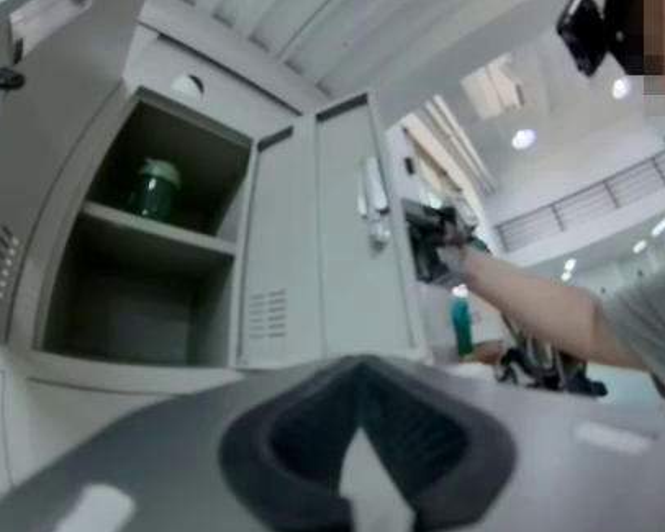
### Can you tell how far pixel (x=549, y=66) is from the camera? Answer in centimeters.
Close to 243.2 cm.

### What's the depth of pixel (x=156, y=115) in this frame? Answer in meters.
Looks like 0.360 m.

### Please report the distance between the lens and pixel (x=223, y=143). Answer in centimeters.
It's 44.8 cm away.

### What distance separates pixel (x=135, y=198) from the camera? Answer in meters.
About 0.371 m.

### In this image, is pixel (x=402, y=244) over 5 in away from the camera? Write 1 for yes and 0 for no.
1

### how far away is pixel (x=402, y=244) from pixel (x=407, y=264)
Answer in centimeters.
Best guess: 2.3 cm.

